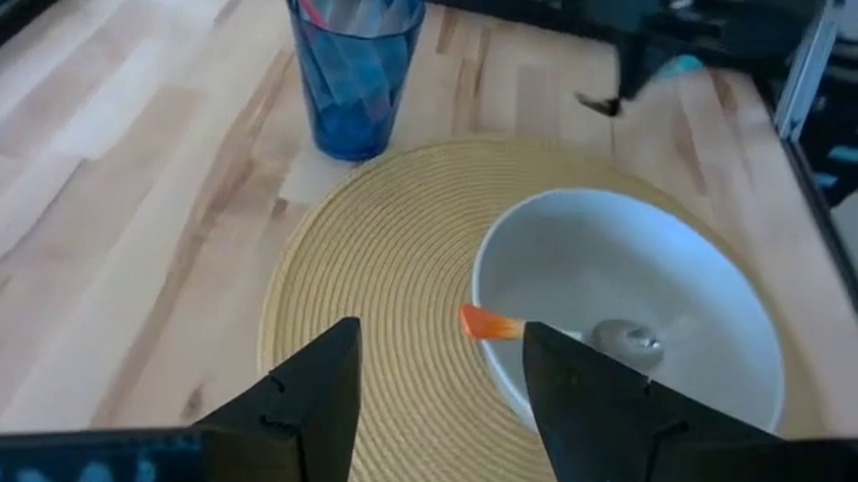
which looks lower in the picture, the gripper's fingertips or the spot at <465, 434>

The spot at <465, 434> is lower in the picture.

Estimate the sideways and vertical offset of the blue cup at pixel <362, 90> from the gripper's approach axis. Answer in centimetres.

It's 4.0 centimetres to the left and 5.6 centimetres up.

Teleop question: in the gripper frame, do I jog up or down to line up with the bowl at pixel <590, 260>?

In the gripper's frame, pointing straight at the bowl at pixel <590, 260> requires the gripper to move down.

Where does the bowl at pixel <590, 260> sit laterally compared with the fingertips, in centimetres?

11.7 centimetres to the right.

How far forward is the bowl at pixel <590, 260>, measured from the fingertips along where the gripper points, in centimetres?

The bowl at pixel <590, 260>: 20.4 centimetres.

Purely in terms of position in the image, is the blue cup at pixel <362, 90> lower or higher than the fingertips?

The blue cup at pixel <362, 90> is higher in the image.

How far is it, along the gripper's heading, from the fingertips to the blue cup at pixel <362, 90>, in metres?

Roughly 0.234 metres ahead of the tips.

